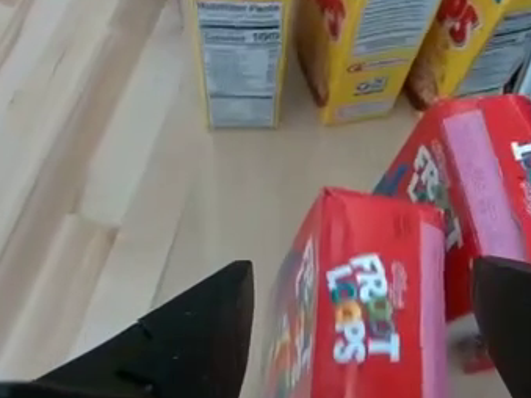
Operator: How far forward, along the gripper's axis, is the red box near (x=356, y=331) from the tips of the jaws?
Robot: 1.6 centimetres along the approach axis.
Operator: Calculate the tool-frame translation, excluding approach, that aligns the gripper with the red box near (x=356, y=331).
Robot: The gripper should go 0.1 centimetres right and 2.4 centimetres down.
